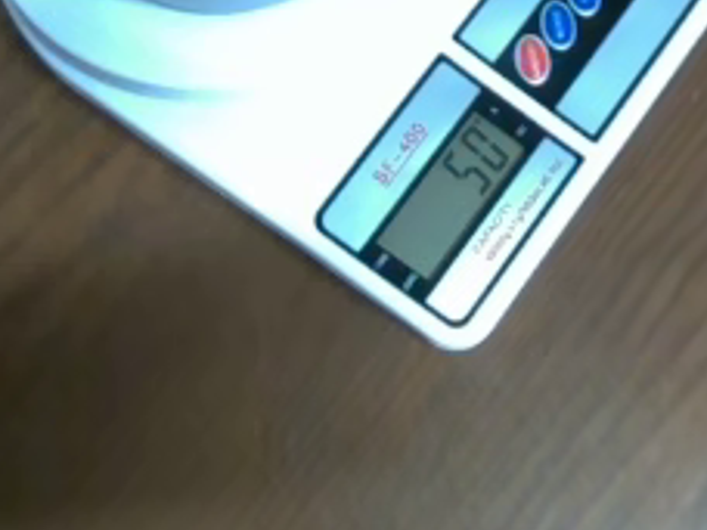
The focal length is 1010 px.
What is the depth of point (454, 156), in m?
0.307
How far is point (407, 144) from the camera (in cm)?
30.5
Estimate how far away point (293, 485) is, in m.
0.304
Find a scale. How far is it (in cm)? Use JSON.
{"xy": [407, 106], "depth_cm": 30.7}
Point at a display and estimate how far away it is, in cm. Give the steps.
Position in the image: (475, 162)
Opposite edges: (403, 260), (502, 128)
Size in pixels = sqrt((502 - 403)^2 + (260 - 128)^2) = 165 px
True size: about 5.1 cm
Distance from the camera = focal length * true size / size in pixels = 1010 * 5.1 / 165 = 31.2 cm
